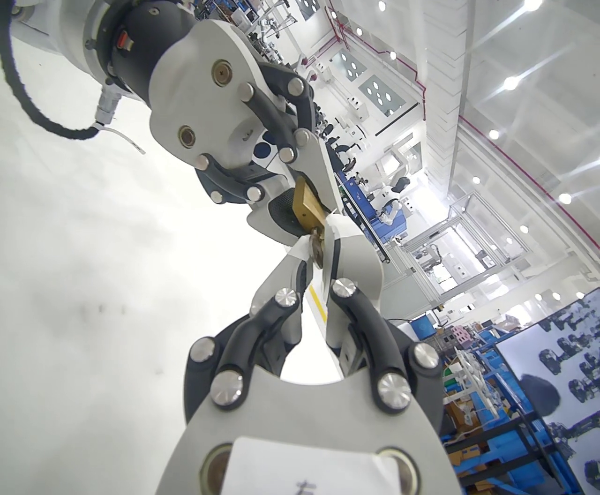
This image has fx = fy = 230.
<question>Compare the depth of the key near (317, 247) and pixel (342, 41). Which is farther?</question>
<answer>I think pixel (342, 41).</answer>
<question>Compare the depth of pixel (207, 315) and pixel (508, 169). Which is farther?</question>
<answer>I think pixel (508, 169).</answer>
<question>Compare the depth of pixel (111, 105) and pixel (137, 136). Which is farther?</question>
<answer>I think pixel (137, 136).</answer>
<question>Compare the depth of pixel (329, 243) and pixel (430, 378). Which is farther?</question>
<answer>I think pixel (329, 243).</answer>
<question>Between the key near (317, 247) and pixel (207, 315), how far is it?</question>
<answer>0.211 m</answer>
